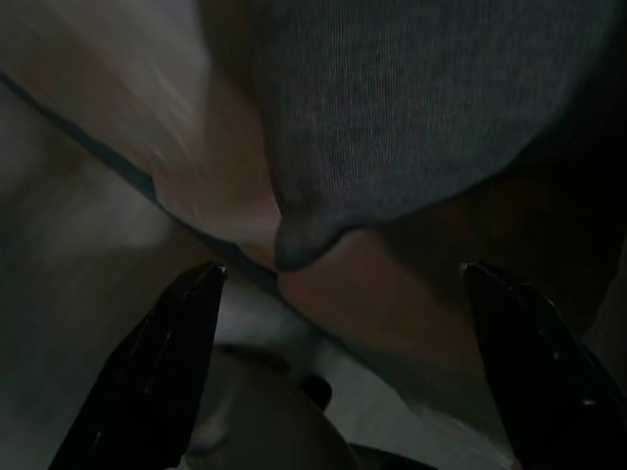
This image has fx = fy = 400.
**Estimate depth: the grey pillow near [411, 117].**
About 11.1 cm.

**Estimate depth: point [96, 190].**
About 55.6 cm.

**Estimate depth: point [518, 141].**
About 11.5 cm.

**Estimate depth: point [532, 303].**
About 8.5 cm.

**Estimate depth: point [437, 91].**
About 10.9 cm.

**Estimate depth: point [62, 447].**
About 6.3 cm.

